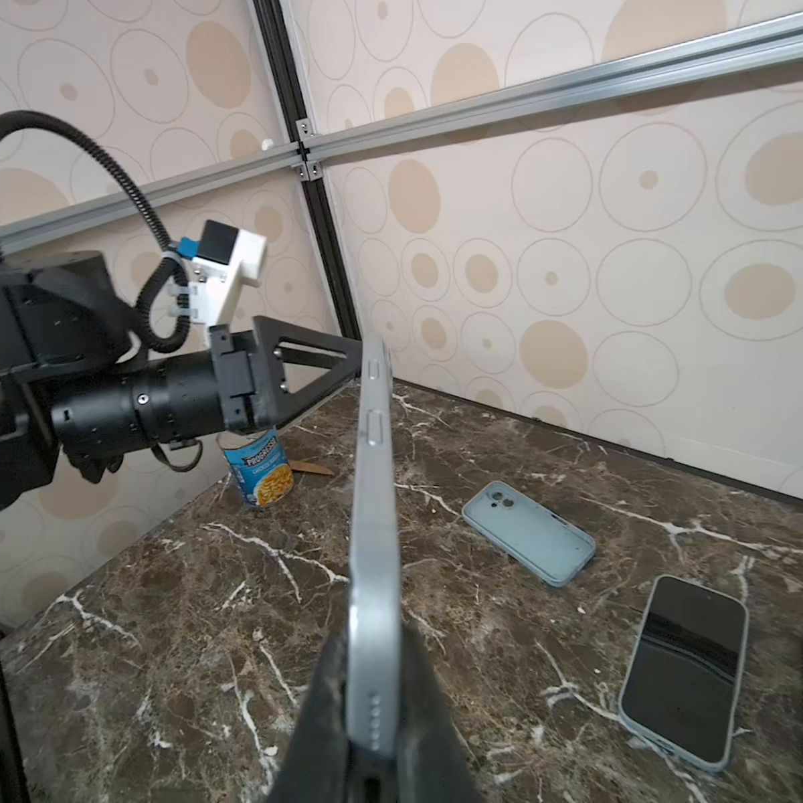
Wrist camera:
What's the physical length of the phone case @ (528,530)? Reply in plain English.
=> Somewhere around 149 mm.
